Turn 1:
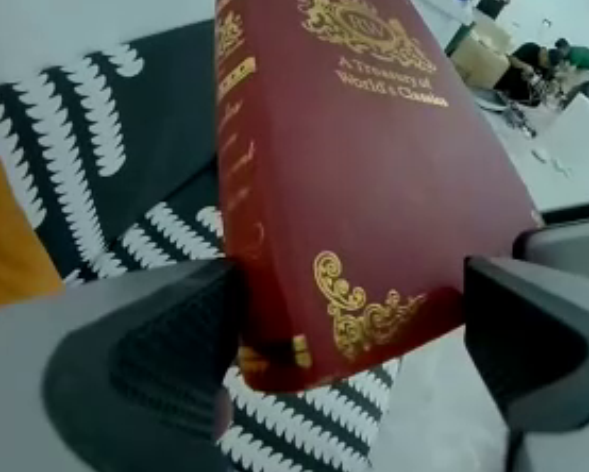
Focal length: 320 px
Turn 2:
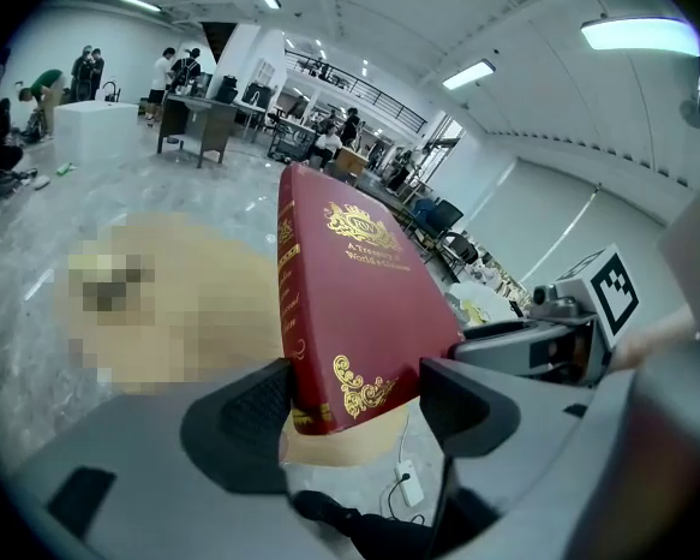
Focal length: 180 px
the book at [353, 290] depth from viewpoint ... 10.5 cm
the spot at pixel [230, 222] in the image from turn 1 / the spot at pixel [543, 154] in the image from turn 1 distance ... 335.8 cm
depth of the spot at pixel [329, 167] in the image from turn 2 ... 346.3 cm
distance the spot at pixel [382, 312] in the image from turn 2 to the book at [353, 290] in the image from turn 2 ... 2.2 cm
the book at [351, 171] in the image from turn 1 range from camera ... 9.8 cm
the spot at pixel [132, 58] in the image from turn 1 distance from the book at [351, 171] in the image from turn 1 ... 44.3 cm
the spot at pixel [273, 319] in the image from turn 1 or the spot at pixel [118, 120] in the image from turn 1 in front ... the spot at pixel [273, 319] in the image from turn 1
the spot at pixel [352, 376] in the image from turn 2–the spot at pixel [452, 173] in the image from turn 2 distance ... 541.5 cm
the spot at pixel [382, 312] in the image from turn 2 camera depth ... 10.6 cm
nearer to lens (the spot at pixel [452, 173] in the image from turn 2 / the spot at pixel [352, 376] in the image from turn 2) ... the spot at pixel [352, 376] in the image from turn 2
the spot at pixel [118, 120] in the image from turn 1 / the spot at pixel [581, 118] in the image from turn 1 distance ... 411.0 cm
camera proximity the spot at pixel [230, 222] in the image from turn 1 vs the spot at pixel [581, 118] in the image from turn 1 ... the spot at pixel [230, 222] in the image from turn 1
